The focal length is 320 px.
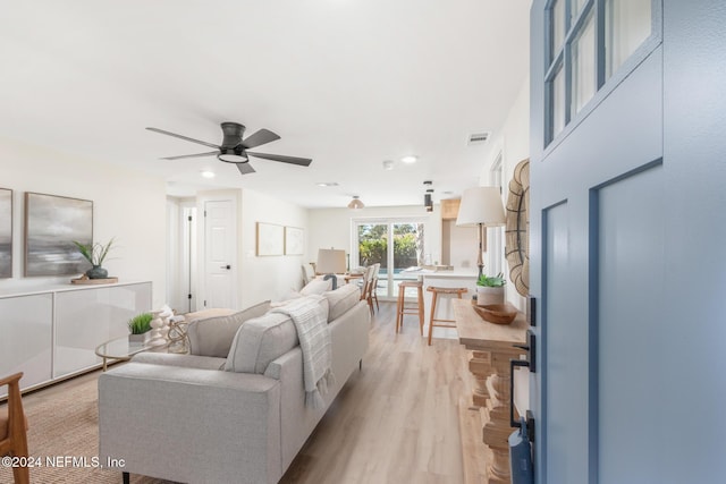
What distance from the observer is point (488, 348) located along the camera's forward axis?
1.38m

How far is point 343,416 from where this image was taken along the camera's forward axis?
2.36 metres

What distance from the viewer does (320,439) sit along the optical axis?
209 centimetres

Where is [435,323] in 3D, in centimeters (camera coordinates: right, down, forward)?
(98, 111, 434)

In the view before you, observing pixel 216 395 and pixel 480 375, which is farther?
pixel 480 375

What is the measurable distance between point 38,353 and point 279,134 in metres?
2.77

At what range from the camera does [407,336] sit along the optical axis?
4.46 m

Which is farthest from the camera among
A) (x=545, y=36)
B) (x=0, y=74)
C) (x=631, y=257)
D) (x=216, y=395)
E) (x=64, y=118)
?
(x=64, y=118)

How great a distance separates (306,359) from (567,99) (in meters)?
1.65

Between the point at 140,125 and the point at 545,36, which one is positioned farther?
the point at 140,125

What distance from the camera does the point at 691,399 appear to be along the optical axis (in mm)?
313

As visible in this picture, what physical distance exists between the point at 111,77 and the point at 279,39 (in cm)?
112

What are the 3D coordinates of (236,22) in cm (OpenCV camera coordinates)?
(-57, -100, 144)

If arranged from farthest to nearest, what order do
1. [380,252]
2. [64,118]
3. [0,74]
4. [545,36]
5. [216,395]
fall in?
1. [380,252]
2. [64,118]
3. [0,74]
4. [216,395]
5. [545,36]

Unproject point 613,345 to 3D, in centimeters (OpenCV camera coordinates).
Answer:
(38, 16, 49)

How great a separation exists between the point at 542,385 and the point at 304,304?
1.53 m

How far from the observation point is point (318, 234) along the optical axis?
7.82 m

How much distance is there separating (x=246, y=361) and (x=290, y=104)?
1.69 metres

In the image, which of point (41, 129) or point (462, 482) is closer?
point (462, 482)

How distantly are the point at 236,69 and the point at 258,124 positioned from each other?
0.75m

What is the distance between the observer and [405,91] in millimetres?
2045

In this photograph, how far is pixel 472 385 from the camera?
284cm

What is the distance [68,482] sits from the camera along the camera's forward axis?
1696mm
